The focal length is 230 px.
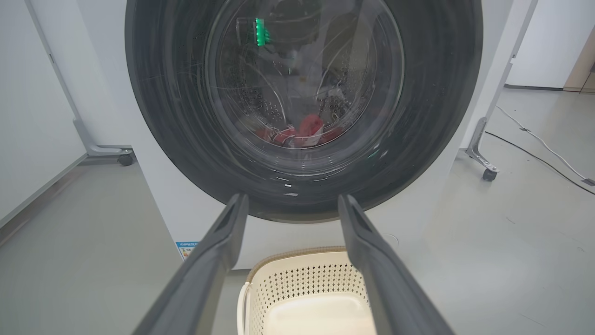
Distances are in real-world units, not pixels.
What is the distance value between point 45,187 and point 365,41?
1.115 metres

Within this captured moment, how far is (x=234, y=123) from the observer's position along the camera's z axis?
0.383 metres

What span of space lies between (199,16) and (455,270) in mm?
771

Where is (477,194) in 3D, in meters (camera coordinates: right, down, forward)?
(0.679, 0.115, 0.841)

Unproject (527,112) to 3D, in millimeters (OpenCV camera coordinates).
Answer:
(1790, -402, 1687)

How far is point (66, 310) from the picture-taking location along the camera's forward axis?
0.479m

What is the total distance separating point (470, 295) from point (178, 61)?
2.484 ft

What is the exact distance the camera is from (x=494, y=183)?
90.0 cm

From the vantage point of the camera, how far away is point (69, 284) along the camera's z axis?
1.737ft

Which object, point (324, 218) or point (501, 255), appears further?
point (501, 255)

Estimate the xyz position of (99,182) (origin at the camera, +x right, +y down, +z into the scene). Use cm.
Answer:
(-78.1, 7.3, 87.2)

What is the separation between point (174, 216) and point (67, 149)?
2.618 ft

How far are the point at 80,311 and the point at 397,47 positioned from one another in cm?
81.4

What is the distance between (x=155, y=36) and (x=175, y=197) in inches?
10.59

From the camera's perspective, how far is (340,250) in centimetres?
45.9

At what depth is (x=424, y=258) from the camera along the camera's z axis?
0.613 meters

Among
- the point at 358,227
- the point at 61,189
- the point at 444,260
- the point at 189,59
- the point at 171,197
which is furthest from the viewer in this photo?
the point at 61,189

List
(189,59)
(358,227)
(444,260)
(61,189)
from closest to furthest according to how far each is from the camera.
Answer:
(358,227) → (189,59) → (444,260) → (61,189)

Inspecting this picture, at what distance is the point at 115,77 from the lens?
0.298 m

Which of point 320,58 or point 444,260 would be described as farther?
point 444,260

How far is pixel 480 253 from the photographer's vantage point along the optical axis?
627mm

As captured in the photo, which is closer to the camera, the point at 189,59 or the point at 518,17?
the point at 189,59

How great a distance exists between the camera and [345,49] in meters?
0.360
